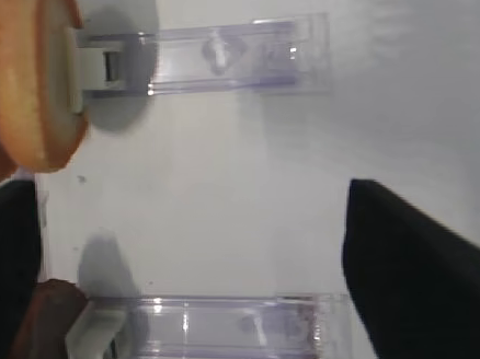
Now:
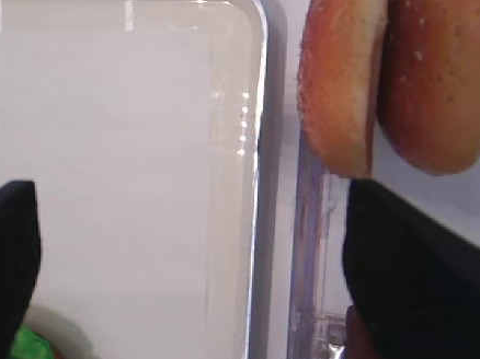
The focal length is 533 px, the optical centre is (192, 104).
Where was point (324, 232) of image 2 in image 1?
[43, 222]
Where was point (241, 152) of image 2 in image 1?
out of view
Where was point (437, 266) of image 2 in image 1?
on the gripper
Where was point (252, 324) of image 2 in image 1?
out of view
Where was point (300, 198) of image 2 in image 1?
hidden
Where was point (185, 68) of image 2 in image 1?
out of view
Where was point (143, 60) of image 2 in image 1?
out of view
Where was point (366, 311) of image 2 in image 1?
on the gripper
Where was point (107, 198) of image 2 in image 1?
out of view
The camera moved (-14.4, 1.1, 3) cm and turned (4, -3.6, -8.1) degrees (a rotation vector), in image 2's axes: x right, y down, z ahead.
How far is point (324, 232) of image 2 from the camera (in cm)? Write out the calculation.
In image 1: (43, 222)
Lens distortion: small
Corrected for the turn = (43, 222) rotated by (-4, 3.6, 8.1) degrees = (59, 239)
Disparity in x = 59 − 324 = -265 px
Pixels from centre = 59 − 192 = -133 px
Depth = (focal length × move right − pixels from centre × move ahead) / disparity = (533 × (-14.4) − (-133) × 3) / (-265) = (-7675.2 − (-399)) / (-265) = -7276.2 / (-265) = 27.5 cm
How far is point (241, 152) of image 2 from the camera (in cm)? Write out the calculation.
In image 1: out of view, so can't triangulate
Estimated depth ≈ 28.3 cm
